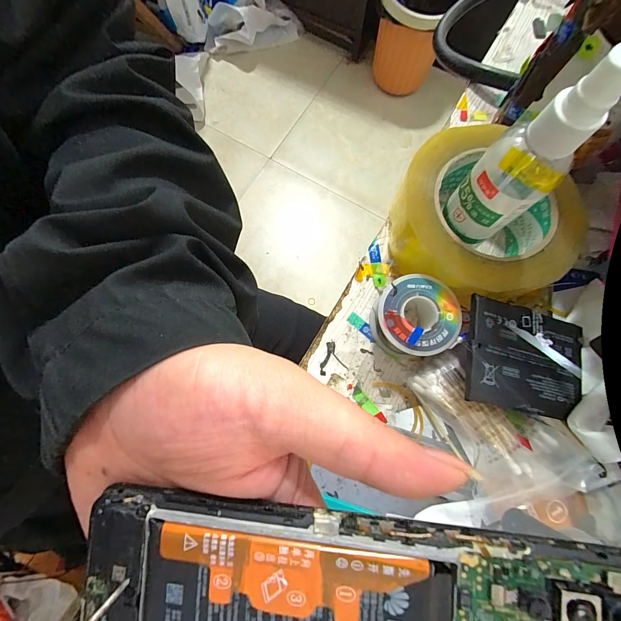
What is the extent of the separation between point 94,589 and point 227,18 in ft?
5.144

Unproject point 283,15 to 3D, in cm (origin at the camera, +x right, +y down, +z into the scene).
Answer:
(-10.8, -116.6, 118.9)

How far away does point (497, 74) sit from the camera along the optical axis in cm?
26.7

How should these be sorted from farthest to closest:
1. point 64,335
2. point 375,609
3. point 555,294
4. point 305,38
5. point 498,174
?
point 305,38 > point 555,294 > point 498,174 > point 64,335 > point 375,609

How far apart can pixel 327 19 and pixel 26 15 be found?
59.04 inches

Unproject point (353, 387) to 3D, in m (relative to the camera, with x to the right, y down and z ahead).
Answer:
(0.031, 0.055, 0.214)

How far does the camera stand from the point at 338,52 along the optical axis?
1279 millimetres

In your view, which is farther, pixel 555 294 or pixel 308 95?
pixel 308 95

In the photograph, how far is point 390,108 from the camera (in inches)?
48.60

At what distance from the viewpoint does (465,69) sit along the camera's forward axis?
28.0 centimetres

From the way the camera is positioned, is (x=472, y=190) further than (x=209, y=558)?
Yes

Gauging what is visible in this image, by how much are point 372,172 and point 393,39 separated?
45.4cm

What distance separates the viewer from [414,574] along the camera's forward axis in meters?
0.081

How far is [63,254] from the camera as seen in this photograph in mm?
106

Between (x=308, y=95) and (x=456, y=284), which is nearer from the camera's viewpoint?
(x=456, y=284)

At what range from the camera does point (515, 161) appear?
0.479 ft

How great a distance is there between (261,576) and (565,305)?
0.818 ft

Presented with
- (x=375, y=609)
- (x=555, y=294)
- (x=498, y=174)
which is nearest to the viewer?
(x=375, y=609)

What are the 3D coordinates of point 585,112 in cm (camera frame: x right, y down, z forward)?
(11.0, -8.0, 12.0)

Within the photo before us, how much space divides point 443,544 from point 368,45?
163.2 cm

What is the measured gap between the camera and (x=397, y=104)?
1.239 metres

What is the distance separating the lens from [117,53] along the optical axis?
0.166m

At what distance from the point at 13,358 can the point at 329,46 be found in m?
1.629
